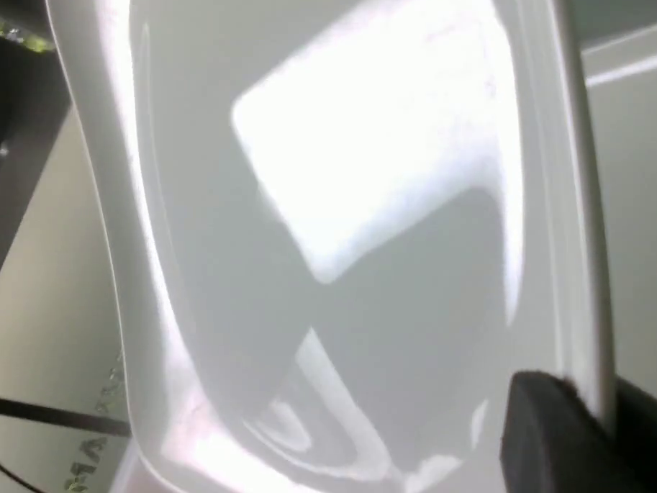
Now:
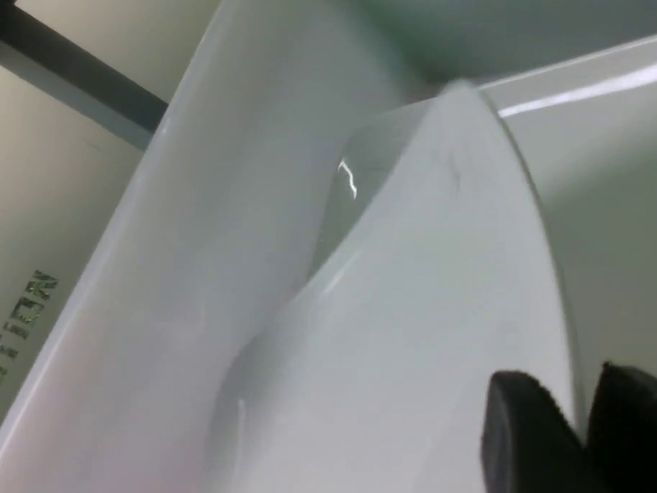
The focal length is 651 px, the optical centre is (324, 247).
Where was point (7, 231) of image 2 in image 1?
hidden
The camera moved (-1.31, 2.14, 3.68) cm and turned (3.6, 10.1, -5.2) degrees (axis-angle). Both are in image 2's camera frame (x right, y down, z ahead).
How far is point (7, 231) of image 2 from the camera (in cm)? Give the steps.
Same point in image 1: hidden, so can't triangulate
Estimated depth: about 72.5 cm
